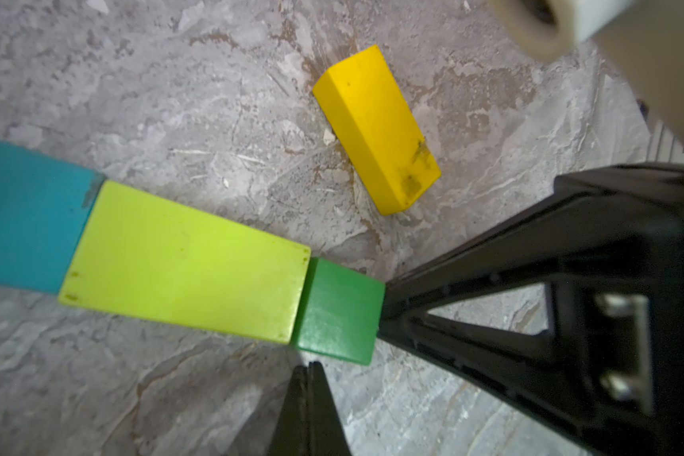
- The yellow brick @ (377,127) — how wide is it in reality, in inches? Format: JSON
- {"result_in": 1.3}
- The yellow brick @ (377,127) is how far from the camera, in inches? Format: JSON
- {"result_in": 4.1}
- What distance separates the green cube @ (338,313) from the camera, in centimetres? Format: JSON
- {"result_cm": 8.9}
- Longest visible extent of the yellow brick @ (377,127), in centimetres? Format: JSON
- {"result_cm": 5.9}
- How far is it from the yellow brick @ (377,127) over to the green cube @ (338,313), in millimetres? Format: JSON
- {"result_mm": 67}
